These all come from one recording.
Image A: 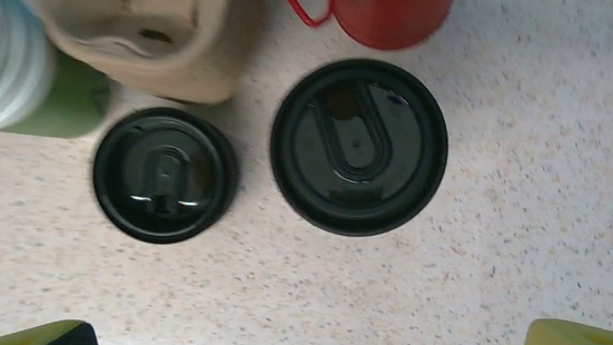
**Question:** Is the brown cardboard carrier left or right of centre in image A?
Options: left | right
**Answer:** left

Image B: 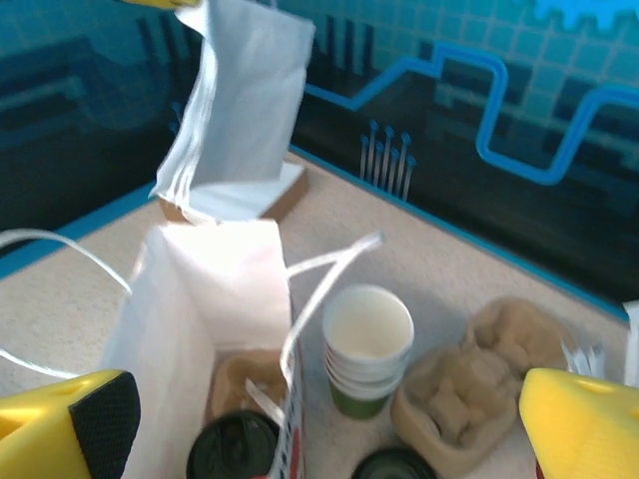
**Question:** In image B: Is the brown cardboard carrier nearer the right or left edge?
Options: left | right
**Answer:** right

